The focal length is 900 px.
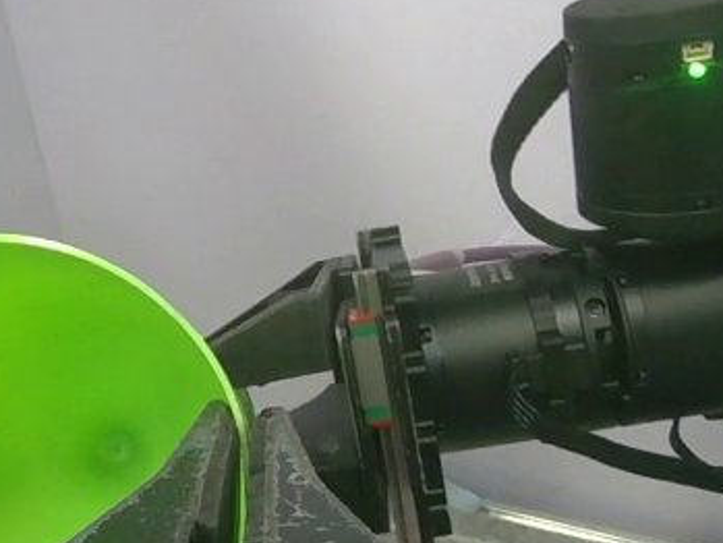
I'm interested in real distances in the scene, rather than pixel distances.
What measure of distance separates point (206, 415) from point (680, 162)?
0.149 m

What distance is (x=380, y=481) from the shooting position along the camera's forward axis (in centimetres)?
24.0

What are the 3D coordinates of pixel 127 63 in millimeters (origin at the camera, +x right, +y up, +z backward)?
(-204, 181, -774)

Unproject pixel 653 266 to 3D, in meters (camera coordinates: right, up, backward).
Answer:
(0.079, 0.001, -0.252)

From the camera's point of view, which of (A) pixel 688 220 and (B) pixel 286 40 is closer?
(A) pixel 688 220

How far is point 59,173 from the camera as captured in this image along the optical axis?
0.868 metres

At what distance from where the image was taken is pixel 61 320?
15.6 centimetres

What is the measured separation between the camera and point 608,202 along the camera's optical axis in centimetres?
24.6

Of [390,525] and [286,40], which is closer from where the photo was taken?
[390,525]

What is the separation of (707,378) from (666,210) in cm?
4.9

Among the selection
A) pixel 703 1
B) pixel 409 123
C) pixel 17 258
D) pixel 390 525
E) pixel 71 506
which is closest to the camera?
pixel 17 258

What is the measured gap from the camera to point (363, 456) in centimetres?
23.7

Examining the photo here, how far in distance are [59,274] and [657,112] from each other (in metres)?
0.154

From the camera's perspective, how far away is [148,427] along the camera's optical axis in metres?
0.177

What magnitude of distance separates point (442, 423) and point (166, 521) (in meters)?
0.170

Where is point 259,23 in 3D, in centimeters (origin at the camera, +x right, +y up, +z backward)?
(-7.9, 18.9, -69.4)

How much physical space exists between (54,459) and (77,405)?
0.044ft

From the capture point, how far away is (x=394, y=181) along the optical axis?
0.692m

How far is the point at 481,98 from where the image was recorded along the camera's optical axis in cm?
63.3

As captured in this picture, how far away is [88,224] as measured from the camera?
879 mm

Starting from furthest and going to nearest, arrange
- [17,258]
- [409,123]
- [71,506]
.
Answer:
[409,123]
[71,506]
[17,258]

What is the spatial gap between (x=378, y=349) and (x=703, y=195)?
0.298ft

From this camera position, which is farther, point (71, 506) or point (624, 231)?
point (624, 231)
